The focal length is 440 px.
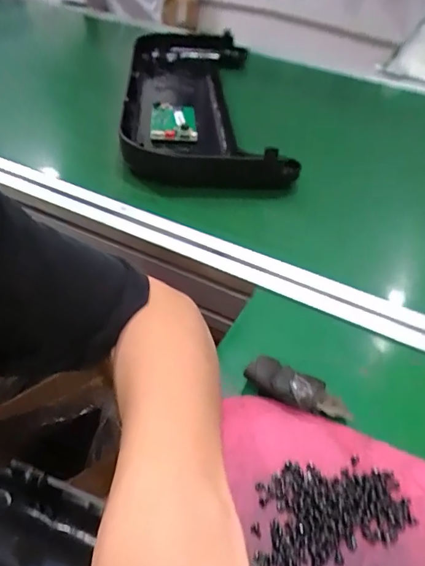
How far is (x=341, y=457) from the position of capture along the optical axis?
27.1 centimetres

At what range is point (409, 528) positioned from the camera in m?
0.243

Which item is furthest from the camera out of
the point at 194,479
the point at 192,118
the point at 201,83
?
the point at 201,83

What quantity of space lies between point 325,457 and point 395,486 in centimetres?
4.2

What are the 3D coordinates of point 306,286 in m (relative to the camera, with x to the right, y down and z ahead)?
(0.084, 0.004, 0.401)

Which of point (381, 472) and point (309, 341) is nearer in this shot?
point (381, 472)

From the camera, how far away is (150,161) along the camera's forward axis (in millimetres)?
495

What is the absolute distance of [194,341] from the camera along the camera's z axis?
283mm

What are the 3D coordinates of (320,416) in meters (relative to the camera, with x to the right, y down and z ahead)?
(0.071, 0.087, 0.291)

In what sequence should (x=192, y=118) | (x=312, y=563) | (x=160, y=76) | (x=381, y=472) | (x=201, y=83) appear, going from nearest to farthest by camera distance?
(x=312, y=563)
(x=381, y=472)
(x=192, y=118)
(x=201, y=83)
(x=160, y=76)

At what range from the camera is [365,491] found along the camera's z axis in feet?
0.831

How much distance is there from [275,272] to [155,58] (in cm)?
64.1

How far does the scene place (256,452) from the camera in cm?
26.6

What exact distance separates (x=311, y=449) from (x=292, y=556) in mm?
61

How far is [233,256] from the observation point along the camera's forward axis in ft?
1.396

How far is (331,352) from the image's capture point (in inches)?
13.40

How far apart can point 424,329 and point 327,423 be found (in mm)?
141

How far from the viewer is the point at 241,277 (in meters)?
0.411

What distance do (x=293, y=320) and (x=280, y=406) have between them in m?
0.084

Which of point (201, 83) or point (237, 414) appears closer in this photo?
point (237, 414)

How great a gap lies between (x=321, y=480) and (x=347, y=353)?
11.0cm

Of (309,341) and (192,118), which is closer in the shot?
(309,341)

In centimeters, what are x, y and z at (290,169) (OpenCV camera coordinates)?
(9.2, -13.4, 52.4)
